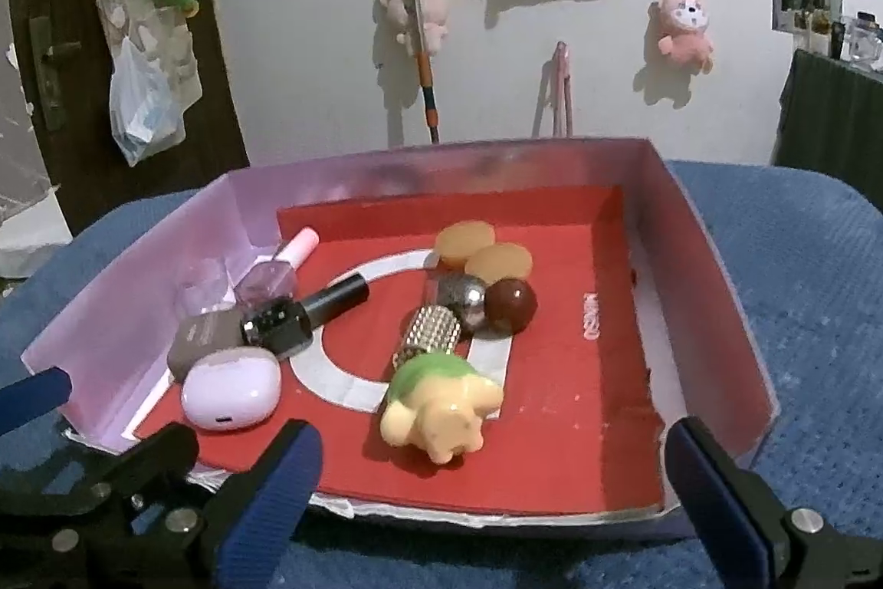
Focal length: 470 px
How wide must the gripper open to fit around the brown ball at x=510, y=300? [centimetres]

roughly 2.6 cm

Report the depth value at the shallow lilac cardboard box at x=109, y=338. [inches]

roughly 8.3 in

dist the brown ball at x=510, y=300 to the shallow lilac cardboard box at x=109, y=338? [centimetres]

roughly 24.0 cm

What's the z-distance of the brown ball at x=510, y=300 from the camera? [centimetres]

roughly 22.9 cm

